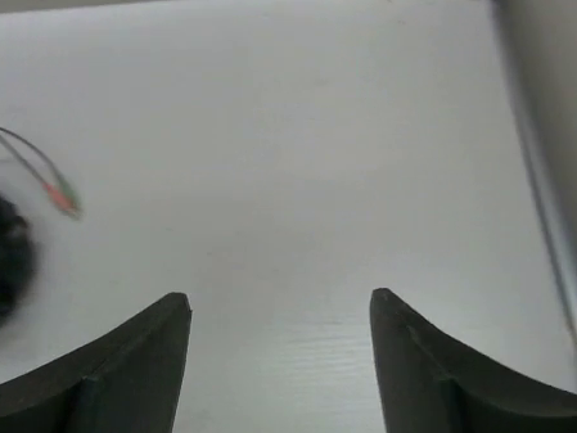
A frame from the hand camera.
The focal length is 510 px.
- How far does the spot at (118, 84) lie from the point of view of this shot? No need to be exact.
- About 0.55 meters from the camera.
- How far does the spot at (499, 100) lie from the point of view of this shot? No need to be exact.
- About 0.49 meters from the camera.
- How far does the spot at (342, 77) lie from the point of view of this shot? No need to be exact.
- About 0.52 meters from the camera.
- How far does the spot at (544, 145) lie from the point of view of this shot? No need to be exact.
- About 0.47 meters from the camera.
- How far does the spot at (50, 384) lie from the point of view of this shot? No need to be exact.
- About 0.08 meters from the camera.
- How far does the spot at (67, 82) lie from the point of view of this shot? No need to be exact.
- About 0.56 meters from the camera.
